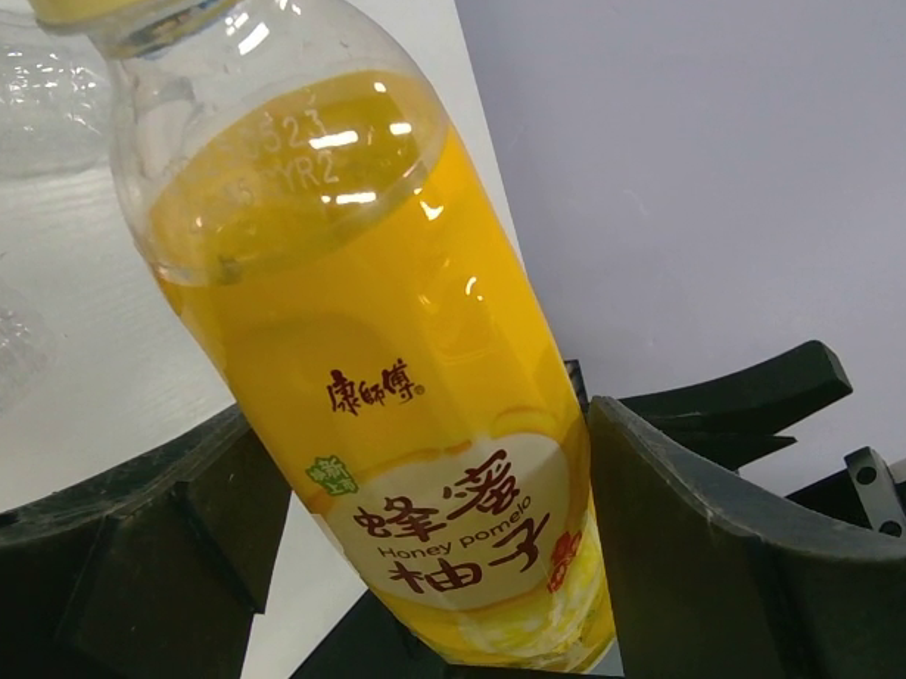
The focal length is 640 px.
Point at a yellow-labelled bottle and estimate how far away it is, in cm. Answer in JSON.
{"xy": [324, 245], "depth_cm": 8.6}
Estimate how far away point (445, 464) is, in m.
0.105
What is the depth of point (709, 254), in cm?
67.8
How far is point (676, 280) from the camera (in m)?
0.707
